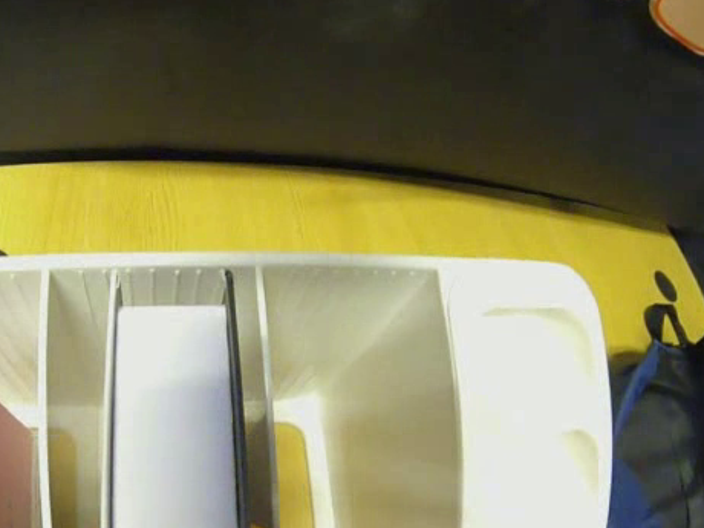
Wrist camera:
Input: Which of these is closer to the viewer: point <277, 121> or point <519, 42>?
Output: Going with point <519, 42>.
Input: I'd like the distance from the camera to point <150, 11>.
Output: Roughly 25.8 cm from the viewpoint.
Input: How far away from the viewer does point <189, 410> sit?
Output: Roughly 11.2 cm from the viewpoint.
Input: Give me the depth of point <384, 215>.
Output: 49.2 cm.
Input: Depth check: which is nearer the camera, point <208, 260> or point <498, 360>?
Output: Going with point <208, 260>.
